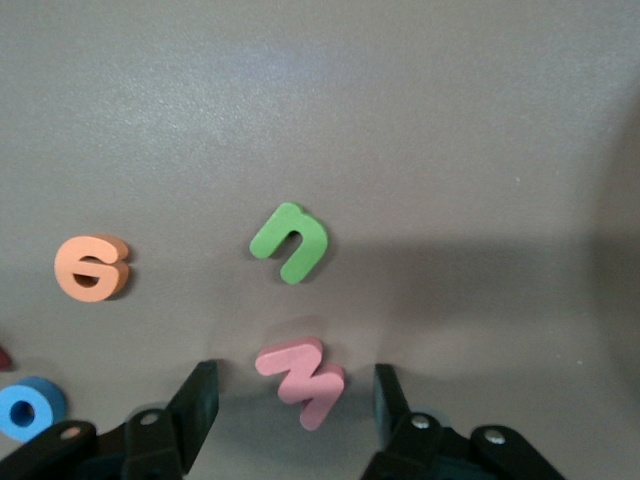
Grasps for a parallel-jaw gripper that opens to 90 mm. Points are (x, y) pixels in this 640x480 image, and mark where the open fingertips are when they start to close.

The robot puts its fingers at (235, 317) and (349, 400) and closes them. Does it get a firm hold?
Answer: No

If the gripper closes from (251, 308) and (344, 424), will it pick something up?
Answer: No

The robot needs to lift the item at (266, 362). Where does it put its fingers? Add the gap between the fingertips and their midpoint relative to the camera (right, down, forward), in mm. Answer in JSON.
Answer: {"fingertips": [[228, 351], [361, 409]], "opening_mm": 57, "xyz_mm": [-11, 55, 152]}

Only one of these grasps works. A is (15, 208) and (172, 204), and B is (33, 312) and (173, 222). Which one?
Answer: B

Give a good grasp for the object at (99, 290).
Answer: [[78, 208], [117, 323]]

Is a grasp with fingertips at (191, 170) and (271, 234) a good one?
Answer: No

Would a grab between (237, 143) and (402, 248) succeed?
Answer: No

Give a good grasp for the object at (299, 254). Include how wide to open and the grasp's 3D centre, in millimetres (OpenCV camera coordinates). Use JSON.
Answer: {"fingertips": [[244, 202], [341, 280]], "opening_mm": 46, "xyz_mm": [-11, 0, 145]}

